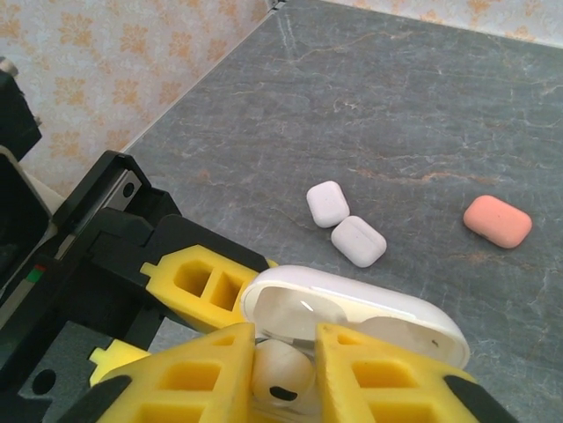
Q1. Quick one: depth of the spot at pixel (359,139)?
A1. 48.2 centimetres

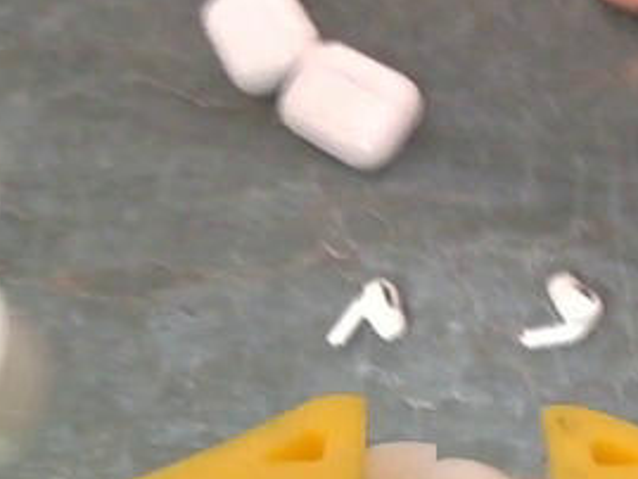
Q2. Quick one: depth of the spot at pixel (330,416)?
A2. 9.0 centimetres

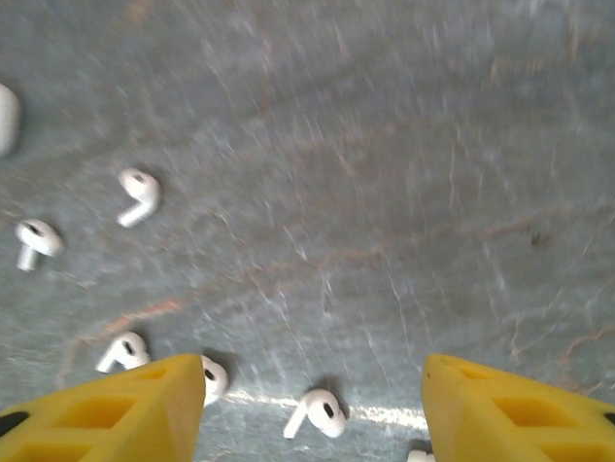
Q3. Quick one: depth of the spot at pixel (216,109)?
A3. 19.9 centimetres

